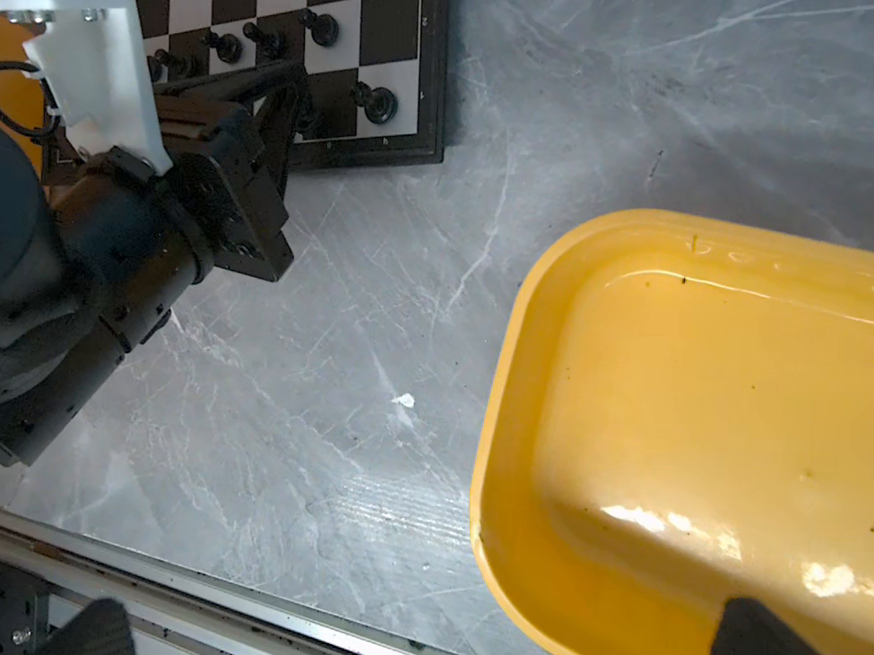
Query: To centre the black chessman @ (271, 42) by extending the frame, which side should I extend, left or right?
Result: left
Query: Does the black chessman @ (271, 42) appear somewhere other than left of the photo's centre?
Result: no
